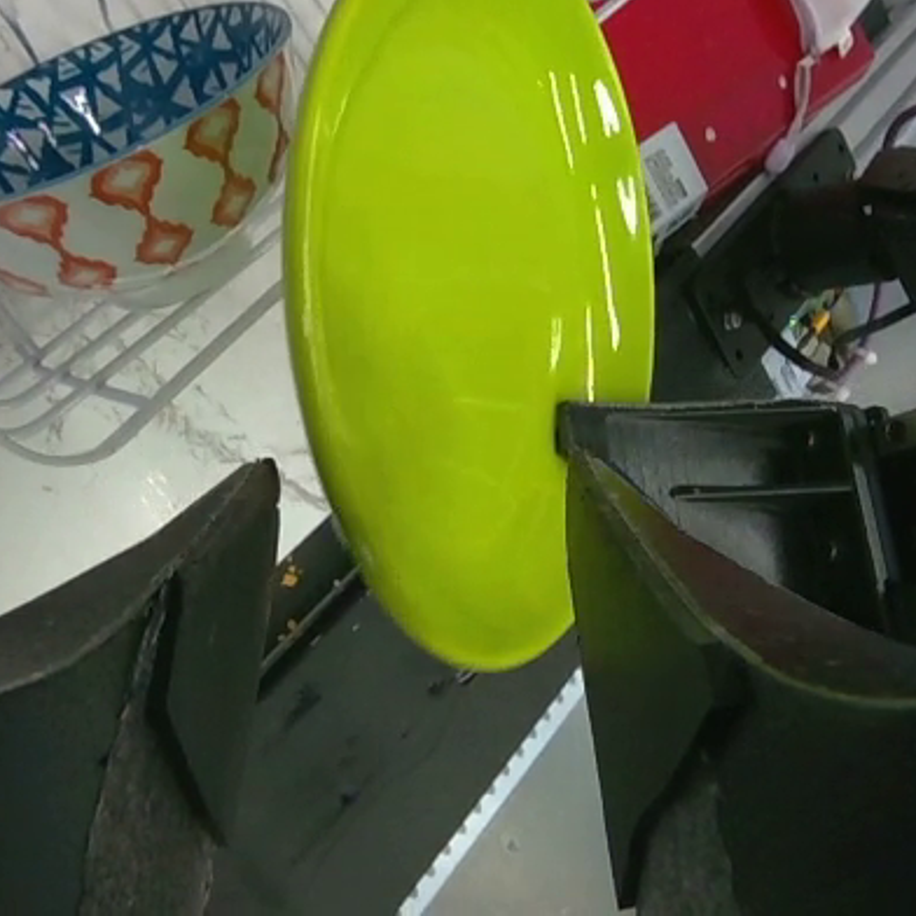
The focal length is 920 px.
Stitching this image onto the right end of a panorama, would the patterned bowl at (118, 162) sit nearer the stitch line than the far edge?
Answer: yes
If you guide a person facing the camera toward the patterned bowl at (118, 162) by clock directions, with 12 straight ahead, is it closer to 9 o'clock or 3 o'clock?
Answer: 3 o'clock
